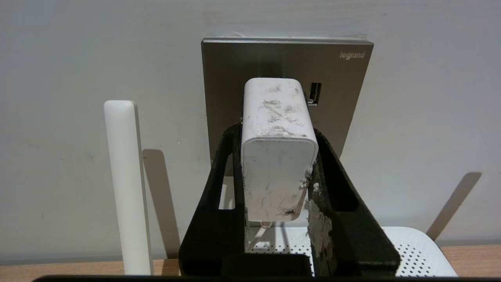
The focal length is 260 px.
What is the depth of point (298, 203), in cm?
11.9
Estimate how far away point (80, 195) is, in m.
0.18
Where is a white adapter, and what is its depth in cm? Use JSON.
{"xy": [279, 140], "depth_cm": 9.5}
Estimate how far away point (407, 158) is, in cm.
17.9
